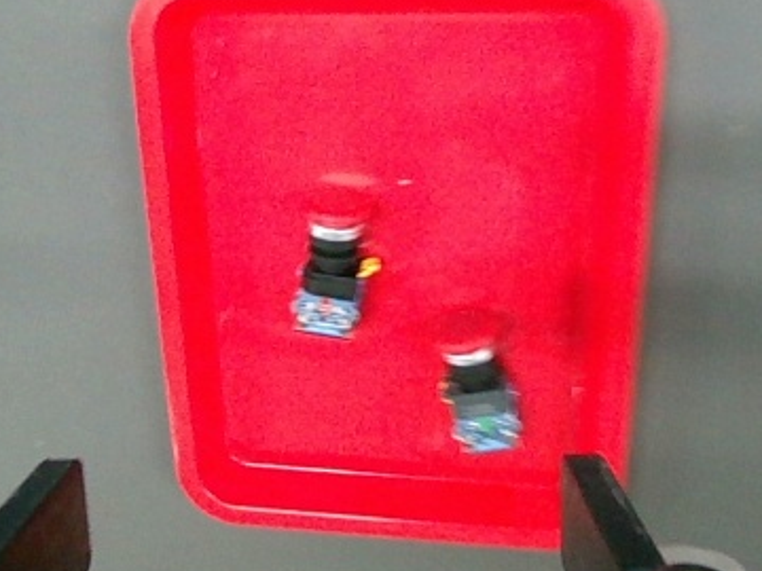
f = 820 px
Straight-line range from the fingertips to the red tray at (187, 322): 333 millimeters.
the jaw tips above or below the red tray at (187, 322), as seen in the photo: Below.
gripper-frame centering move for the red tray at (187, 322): Left: 103 millimeters, then down: 36 millimeters.
